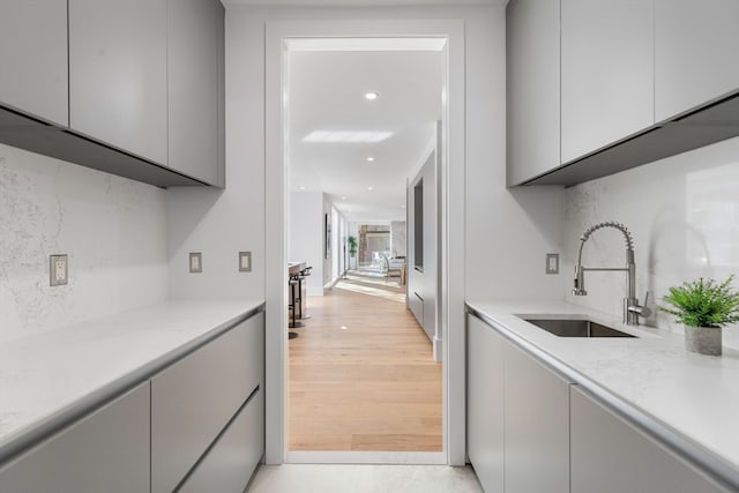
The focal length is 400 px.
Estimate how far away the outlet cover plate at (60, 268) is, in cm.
143.5
